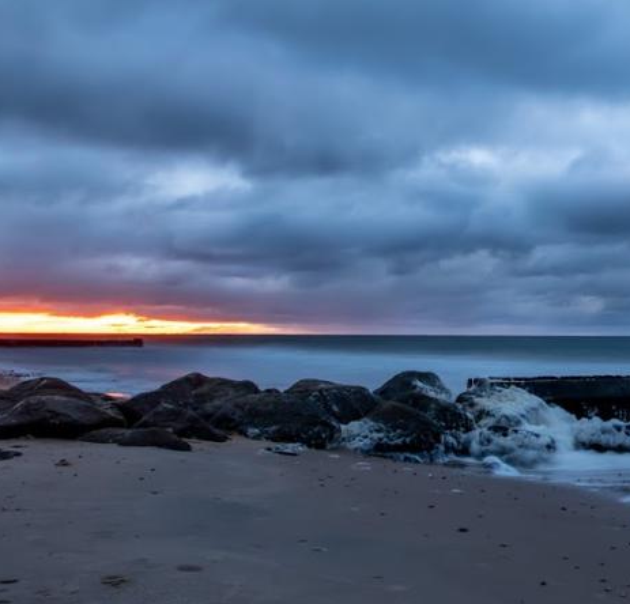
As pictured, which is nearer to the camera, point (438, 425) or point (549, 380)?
point (438, 425)

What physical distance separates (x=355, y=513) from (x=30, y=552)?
3293mm

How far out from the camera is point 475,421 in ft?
51.7

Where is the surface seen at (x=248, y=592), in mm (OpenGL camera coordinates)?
(-374, -1632, -4503)

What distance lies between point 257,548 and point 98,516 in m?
1.48

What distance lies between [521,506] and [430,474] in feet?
8.57

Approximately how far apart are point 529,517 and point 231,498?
2.98 meters

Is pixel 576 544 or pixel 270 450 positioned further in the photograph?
pixel 270 450

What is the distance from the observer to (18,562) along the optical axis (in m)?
4.90

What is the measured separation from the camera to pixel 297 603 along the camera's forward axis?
173 inches

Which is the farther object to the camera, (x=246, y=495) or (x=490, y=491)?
(x=490, y=491)

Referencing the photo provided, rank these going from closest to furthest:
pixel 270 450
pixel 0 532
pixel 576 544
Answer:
1. pixel 0 532
2. pixel 576 544
3. pixel 270 450

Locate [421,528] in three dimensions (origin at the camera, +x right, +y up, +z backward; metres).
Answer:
(0.93, -1.99, -7.01)

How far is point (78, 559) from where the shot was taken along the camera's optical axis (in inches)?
197

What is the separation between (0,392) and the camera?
1635 cm

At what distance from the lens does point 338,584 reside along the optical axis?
488 centimetres

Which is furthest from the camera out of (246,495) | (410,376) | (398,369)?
(398,369)

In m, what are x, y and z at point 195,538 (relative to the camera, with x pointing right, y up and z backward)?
(-0.88, -1.74, -5.92)

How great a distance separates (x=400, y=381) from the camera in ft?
62.5

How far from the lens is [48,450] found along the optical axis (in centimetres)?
1020

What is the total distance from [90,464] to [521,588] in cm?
550

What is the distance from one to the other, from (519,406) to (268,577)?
13322 mm

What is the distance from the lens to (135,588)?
445 cm
